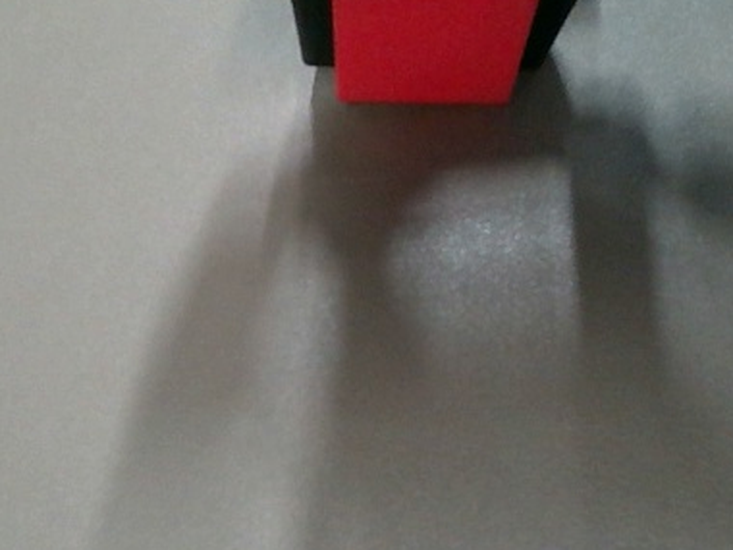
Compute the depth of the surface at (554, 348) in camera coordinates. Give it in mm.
127 millimeters
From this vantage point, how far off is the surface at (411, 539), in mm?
114 millimeters
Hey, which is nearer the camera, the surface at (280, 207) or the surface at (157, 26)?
the surface at (280, 207)
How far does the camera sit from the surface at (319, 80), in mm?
164 millimeters
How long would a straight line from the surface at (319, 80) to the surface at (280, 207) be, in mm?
34 millimeters
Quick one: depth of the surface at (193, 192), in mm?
154 millimeters
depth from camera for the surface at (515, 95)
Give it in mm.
156 millimeters
